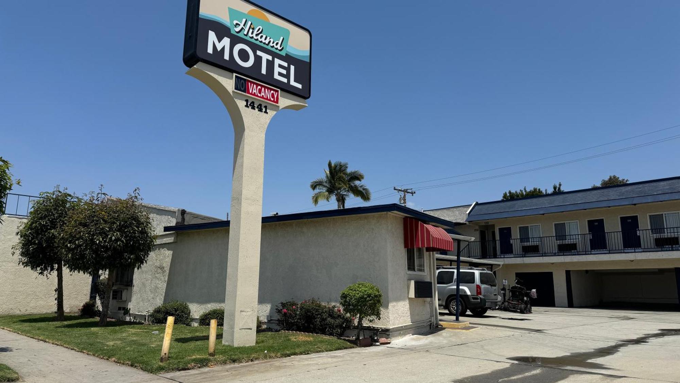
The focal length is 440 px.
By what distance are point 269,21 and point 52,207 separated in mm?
13020

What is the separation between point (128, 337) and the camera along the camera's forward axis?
12906 mm

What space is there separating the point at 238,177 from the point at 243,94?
7.16 feet

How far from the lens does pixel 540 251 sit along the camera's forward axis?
30234mm

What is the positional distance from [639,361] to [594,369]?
1628mm

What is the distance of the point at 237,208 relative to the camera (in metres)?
11.1

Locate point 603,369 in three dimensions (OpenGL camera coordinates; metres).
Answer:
(5.08, -3.43, -8.53)

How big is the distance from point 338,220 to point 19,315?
57.7 ft

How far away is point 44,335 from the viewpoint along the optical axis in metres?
13.5

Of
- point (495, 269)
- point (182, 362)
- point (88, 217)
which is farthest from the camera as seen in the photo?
point (495, 269)

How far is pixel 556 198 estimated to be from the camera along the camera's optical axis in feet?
100.0

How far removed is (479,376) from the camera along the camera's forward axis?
8047mm

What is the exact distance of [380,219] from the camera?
12930 millimetres

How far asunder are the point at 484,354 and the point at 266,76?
9006 millimetres

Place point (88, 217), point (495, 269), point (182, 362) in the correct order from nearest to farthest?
point (182, 362)
point (88, 217)
point (495, 269)

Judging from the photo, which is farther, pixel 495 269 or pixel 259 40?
pixel 495 269

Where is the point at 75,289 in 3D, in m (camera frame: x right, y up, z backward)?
(-13.64, -5.08, -22.86)

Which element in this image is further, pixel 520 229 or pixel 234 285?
pixel 520 229

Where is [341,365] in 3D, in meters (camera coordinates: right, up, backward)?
(0.04, -3.54, -9.02)

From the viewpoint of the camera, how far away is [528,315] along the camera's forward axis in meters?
20.9

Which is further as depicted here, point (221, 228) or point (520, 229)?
point (520, 229)

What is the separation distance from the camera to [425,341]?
12.3 meters

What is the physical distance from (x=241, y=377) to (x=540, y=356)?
6.80 meters
